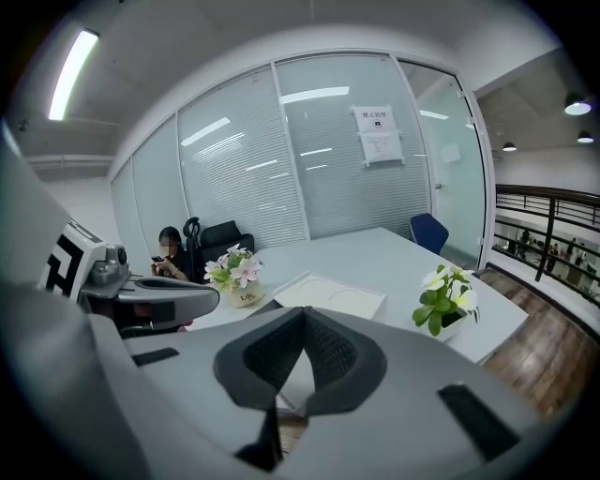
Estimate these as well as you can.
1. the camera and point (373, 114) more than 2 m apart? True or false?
false
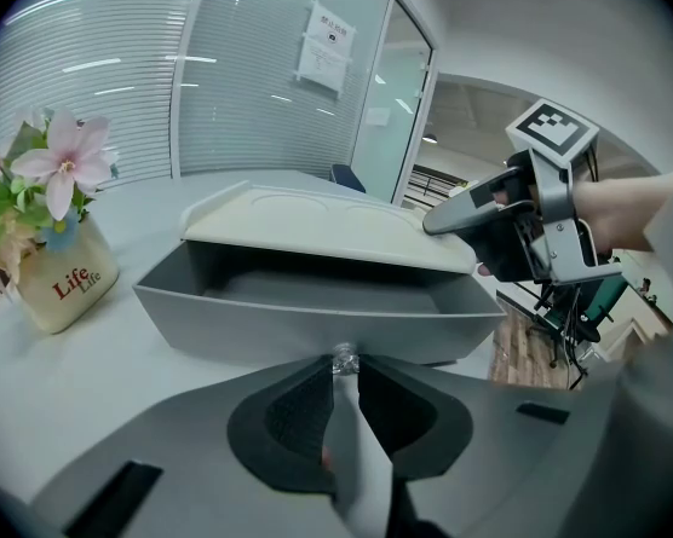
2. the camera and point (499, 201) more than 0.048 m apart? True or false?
true
